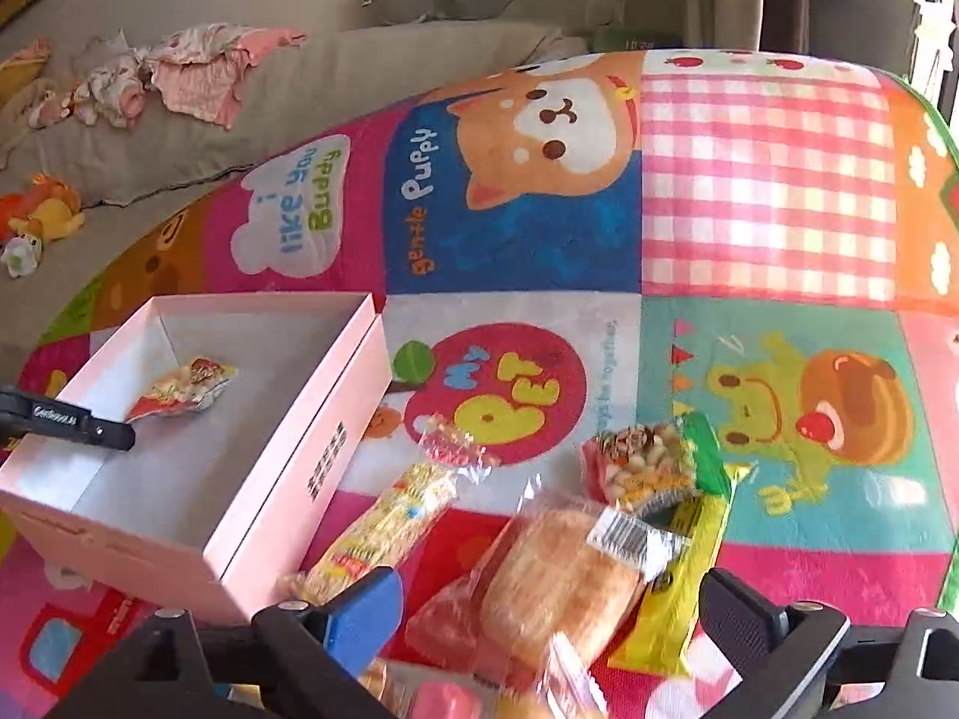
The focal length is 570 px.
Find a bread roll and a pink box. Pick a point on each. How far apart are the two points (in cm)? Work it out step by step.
Bread roll: at (555, 584), depth ≈ 22.1 cm
Pink box: at (194, 519), depth ≈ 28.1 cm
Offset in the image plane ≈ 20.9 cm
Depth offset = 28.1 - 22.1 = 6.0 cm
Straight-line distance = √(offset in the image plane² + depth offset²) = √(20.9² + 6.0²) = 21.7 cm
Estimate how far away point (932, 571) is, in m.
0.253
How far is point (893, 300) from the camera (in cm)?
36.4
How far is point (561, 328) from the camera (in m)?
0.393
